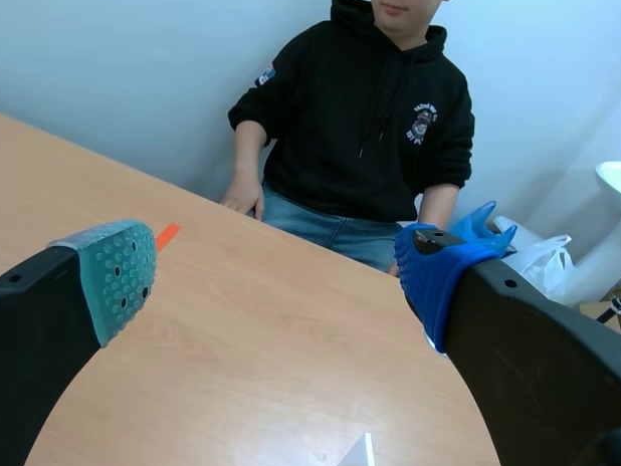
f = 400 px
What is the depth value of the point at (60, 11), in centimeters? roughly 85.7 centimeters
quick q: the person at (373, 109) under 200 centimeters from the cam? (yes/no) yes
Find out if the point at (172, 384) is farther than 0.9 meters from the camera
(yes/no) no
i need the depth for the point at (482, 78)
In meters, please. roughly 1.452 meters
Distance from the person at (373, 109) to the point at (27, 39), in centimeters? roughly 80.0 centimeters
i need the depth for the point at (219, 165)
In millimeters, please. roughly 1193 millimeters
